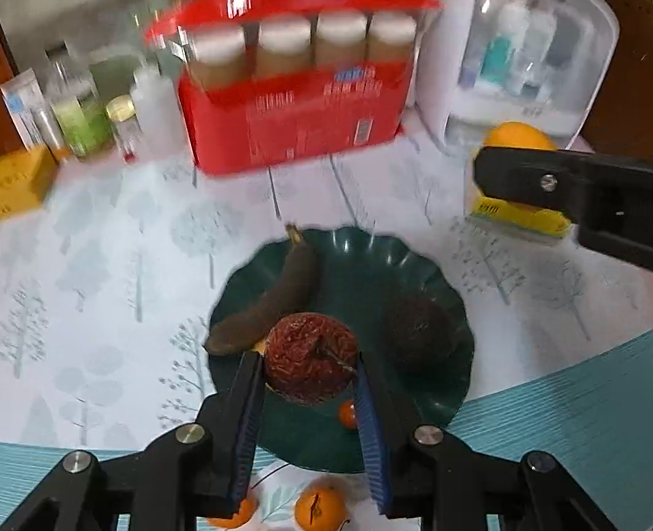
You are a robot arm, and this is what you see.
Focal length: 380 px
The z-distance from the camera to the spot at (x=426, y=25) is fifteen inches.
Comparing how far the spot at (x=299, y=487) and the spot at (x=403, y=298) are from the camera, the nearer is the spot at (x=299, y=487).
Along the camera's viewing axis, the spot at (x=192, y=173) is eighteen inches out.
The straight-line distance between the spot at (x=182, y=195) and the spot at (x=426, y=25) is fifteen inches.
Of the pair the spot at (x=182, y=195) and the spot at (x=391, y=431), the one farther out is the spot at (x=182, y=195).
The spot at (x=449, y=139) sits nineteen inches from the camera.
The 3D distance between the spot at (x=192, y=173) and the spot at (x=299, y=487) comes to fifteen inches.
